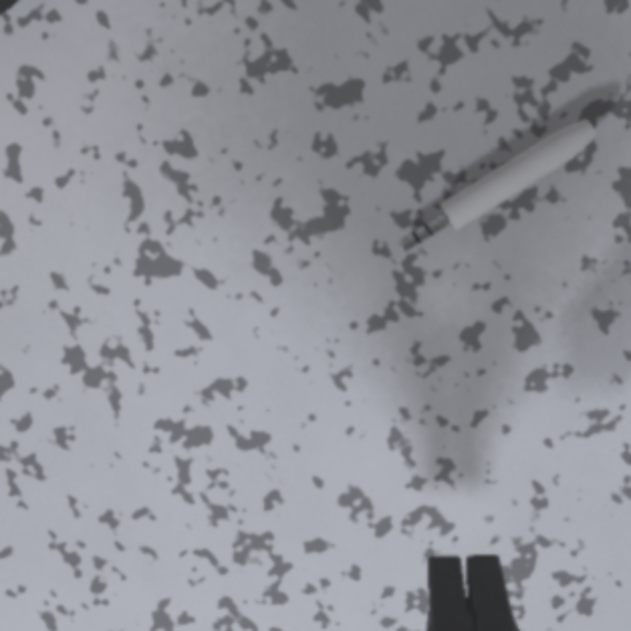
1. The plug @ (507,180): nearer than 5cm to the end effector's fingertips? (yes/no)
no
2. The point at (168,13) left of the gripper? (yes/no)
yes
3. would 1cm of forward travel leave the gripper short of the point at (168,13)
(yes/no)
yes
